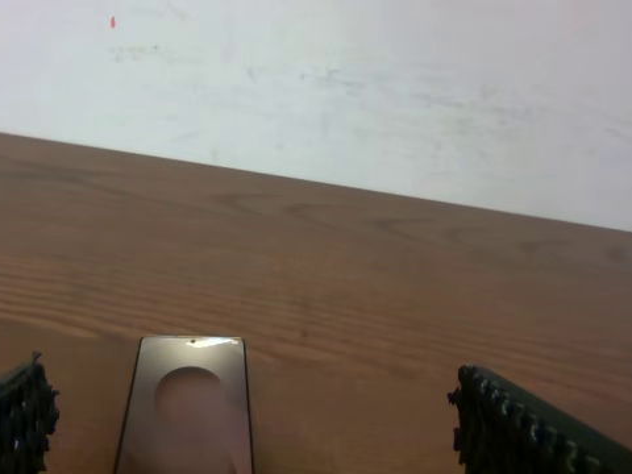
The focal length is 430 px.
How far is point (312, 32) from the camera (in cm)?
51.3
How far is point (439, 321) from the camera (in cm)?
38.9
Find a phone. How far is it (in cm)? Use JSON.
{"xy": [187, 436], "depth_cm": 25.7}
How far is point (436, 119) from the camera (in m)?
0.564
